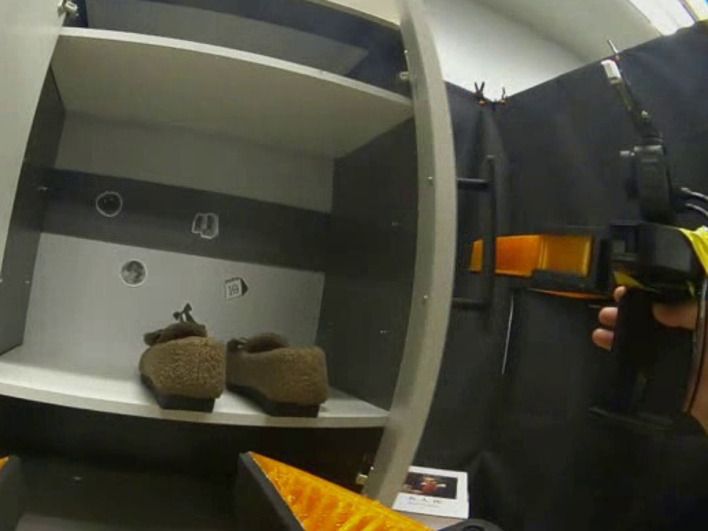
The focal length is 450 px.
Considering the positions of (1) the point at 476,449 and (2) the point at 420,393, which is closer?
(2) the point at 420,393

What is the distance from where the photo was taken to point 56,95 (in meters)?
0.511

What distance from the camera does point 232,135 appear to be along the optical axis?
0.719 meters

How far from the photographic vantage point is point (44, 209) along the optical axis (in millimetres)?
577

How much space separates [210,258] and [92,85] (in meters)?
0.378

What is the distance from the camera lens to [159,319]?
2.219ft

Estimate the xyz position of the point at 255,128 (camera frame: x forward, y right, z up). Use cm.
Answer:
(69.4, -14.9, 26.1)

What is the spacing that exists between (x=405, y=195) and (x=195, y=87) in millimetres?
343

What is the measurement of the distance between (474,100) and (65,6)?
1.303 m

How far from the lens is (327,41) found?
2.166ft

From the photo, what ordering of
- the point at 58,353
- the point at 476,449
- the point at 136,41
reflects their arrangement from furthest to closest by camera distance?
the point at 476,449 > the point at 58,353 > the point at 136,41

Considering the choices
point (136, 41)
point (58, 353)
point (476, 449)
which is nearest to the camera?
point (136, 41)

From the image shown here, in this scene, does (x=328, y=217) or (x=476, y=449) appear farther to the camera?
(x=476, y=449)

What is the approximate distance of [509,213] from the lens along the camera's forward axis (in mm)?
1381

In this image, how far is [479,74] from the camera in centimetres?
155.9

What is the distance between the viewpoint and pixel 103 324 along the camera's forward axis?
634 mm

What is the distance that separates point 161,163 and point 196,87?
19.9 cm

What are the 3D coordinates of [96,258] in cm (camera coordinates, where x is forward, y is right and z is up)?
(62.6, -41.6, 1.4)

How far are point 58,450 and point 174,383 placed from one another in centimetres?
44.9

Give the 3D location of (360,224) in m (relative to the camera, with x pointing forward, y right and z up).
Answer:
(0.739, 0.012, 0.076)

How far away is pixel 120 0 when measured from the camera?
49.9 centimetres

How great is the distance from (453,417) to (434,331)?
2.887 feet

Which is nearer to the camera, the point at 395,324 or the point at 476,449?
the point at 395,324
